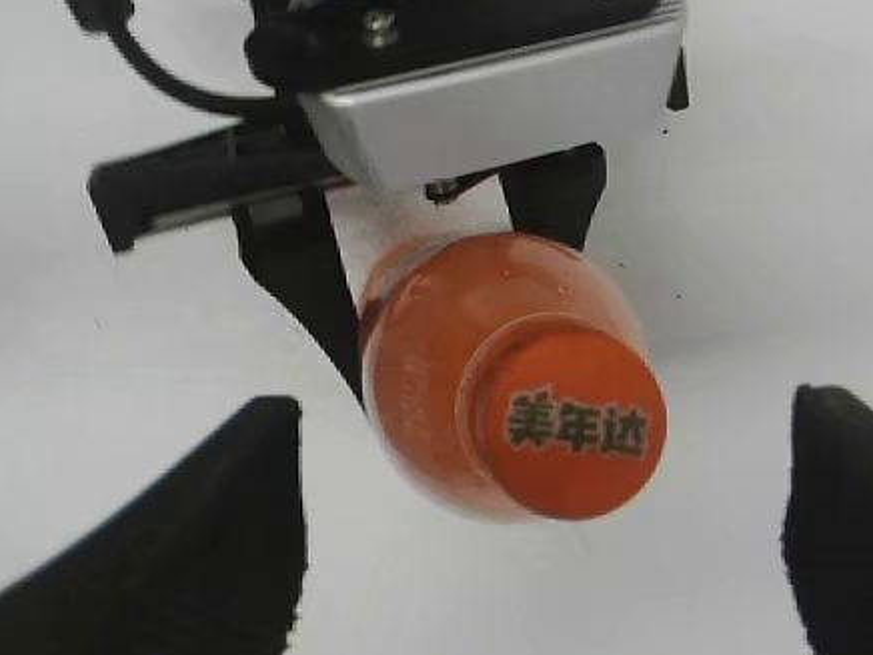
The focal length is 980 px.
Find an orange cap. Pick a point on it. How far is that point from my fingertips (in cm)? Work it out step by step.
Where the fingertips would meet: pixel (553, 469), depth ~ 12.1 cm
Orange cap: pixel (569, 405), depth ~ 14.4 cm
Ahead = object depth - fingertip depth = 14.4 - 12.1 = 2.3 cm
Right of the fingertips ~ 0.2 cm
Down from the fingertips ~ -0.5 cm
Straight-line distance = sqrt(ahead**2 + right**2 + down**2) = sqrt(2.3**2 + 0.2**2 + (-0.5)**2) = 2.4 cm
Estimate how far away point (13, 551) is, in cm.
35.8
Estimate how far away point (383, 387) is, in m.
0.19
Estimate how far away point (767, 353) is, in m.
0.41
